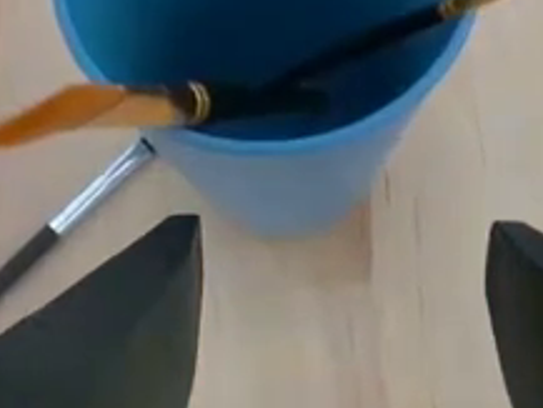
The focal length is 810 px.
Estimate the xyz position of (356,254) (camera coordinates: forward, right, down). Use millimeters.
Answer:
(266, 28, 16)

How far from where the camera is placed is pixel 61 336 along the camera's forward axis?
69mm

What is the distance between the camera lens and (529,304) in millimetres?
92

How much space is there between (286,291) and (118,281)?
0.19 meters

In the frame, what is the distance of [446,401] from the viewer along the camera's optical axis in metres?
0.25

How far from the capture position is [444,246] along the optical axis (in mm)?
266

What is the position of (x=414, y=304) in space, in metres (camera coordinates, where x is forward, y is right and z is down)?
(0.262, 0.045, 0.031)

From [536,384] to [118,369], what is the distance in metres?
0.05

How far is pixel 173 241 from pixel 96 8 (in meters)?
0.10

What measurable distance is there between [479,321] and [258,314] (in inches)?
2.73

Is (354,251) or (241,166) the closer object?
(241,166)

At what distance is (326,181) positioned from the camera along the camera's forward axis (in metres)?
0.18

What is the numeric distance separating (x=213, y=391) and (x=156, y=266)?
0.18 metres

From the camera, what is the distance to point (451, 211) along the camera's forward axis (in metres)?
0.27

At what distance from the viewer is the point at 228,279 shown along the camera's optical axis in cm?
26.6

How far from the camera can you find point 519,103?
277mm

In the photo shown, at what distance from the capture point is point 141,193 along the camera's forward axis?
0.27 meters

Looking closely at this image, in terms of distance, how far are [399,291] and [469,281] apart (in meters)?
0.02

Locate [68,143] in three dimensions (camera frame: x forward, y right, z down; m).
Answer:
(0.280, -0.070, -0.021)
